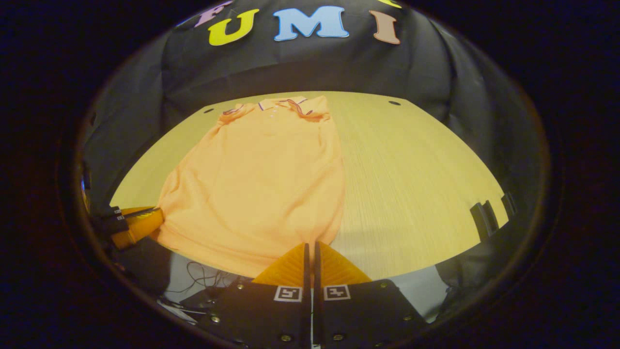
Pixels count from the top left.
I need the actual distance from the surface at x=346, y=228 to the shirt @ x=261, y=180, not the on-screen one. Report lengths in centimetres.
14.2 centimeters
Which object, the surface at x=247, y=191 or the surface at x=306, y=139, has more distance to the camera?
the surface at x=306, y=139
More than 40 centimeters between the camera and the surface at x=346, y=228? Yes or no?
no
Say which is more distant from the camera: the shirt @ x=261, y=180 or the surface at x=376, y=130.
the surface at x=376, y=130
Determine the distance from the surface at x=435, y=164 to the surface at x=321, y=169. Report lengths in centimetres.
24.2 centimeters
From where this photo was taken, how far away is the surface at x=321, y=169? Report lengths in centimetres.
23.1 centimeters
